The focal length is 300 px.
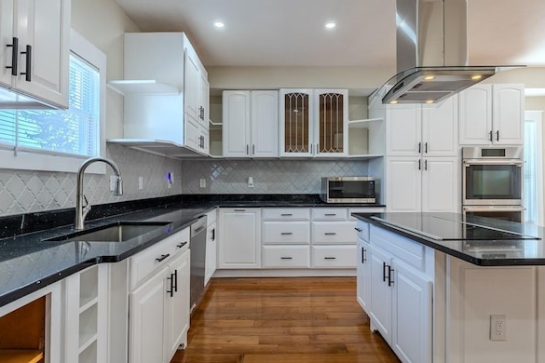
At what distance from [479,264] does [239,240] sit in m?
2.83

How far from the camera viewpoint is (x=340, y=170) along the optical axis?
14.0 feet

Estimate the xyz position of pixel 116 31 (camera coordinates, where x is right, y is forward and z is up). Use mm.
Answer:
(-1284, 2498, 1241)

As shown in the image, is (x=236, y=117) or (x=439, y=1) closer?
(x=439, y=1)

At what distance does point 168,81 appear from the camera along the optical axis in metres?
2.60

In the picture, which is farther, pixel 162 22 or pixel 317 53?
pixel 317 53

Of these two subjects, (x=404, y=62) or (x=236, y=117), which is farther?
(x=236, y=117)

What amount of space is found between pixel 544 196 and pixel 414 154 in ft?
8.29

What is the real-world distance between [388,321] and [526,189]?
13.4ft

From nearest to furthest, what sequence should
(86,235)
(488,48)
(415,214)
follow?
(86,235) < (415,214) < (488,48)

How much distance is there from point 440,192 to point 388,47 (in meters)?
1.81

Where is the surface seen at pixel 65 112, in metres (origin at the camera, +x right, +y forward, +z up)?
(-1.27, 1.86, 0.43)

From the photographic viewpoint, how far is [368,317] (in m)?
2.55

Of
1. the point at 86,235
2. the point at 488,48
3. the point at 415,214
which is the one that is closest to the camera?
the point at 86,235

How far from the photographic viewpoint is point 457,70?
168 centimetres

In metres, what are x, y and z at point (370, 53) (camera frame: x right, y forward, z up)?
(1.15, 3.57, 1.51)

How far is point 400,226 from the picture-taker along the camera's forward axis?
1830 millimetres

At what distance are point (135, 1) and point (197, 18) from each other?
519 mm

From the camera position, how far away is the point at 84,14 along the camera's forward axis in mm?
2036

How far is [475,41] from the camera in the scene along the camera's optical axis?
326 cm

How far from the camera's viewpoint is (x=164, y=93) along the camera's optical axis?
102 inches

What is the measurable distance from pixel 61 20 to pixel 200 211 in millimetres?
1838

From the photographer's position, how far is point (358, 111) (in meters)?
4.33
